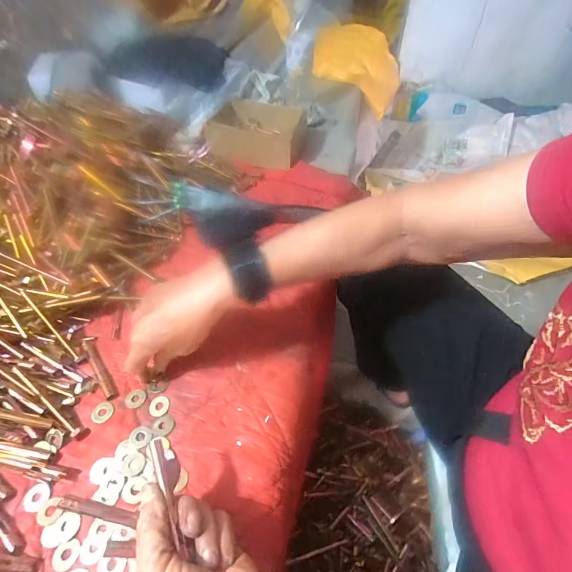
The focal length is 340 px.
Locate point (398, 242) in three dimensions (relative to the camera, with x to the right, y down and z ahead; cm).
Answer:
(10.6, -4.0, 32.1)

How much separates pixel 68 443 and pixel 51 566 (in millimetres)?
99

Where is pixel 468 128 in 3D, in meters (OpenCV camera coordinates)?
(0.747, -0.644, 1.401)

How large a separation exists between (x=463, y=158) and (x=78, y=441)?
1.616m

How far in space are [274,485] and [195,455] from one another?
0.268 feet

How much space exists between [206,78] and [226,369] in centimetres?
65.8

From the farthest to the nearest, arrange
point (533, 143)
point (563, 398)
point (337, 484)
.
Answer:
1. point (533, 143)
2. point (337, 484)
3. point (563, 398)

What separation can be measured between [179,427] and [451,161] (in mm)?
1528

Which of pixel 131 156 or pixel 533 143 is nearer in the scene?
pixel 131 156

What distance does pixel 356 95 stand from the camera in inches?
40.69

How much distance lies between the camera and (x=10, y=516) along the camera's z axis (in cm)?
30.6

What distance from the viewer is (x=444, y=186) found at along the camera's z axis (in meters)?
0.299

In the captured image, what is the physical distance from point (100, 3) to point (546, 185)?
1540 millimetres

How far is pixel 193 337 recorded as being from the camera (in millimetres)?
334

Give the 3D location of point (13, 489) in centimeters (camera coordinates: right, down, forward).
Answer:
(-25.3, 18.9, 31.8)

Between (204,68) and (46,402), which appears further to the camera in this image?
(204,68)

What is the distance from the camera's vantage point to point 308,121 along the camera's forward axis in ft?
2.658

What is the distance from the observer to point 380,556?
55.1 centimetres

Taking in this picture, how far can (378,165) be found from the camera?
1440 millimetres

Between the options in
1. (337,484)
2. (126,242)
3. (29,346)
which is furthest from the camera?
(337,484)

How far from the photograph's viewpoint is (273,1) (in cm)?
82.9

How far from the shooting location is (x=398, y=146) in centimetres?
141.6

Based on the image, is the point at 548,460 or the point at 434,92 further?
the point at 434,92
